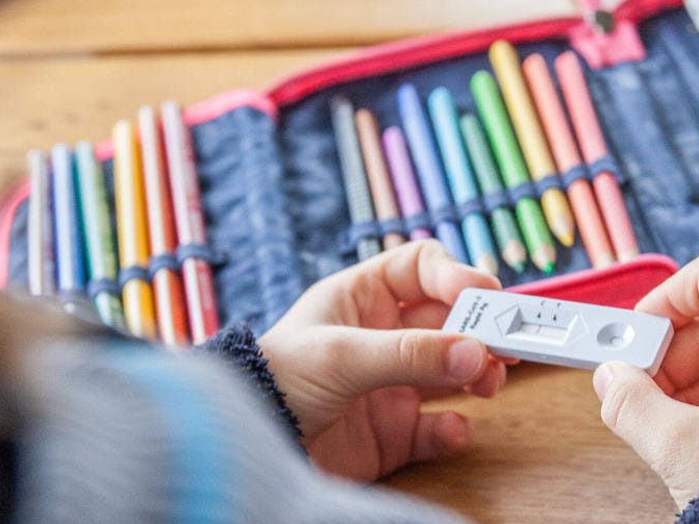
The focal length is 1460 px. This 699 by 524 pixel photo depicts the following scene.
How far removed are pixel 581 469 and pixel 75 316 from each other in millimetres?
229

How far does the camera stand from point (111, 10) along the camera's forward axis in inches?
38.3

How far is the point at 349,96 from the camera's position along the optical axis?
0.84 meters

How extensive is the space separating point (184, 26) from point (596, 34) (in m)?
0.27

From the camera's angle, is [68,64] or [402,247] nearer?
[402,247]

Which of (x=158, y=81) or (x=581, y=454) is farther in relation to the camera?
(x=158, y=81)

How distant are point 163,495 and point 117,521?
0.01 m

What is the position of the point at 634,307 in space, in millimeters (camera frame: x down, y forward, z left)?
(21, 675, -134)

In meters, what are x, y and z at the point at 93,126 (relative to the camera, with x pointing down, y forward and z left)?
(-0.08, 0.87, 0.15)

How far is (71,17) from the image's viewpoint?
975 mm

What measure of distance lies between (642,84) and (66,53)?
375 millimetres

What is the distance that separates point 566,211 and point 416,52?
16 centimetres

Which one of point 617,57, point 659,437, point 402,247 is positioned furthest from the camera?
point 617,57

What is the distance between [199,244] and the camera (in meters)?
0.76

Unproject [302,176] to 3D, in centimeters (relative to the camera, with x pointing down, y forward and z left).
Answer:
(-5, 80, 3)

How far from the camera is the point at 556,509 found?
604mm

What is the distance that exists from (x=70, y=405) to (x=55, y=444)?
0.02 metres

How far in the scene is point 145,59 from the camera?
0.92 meters

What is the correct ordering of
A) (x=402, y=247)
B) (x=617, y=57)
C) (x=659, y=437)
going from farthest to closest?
(x=617, y=57), (x=402, y=247), (x=659, y=437)

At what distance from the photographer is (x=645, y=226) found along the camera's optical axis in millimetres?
723

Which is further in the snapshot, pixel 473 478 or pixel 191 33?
pixel 191 33

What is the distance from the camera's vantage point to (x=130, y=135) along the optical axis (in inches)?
32.8

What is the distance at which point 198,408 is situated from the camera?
31 centimetres
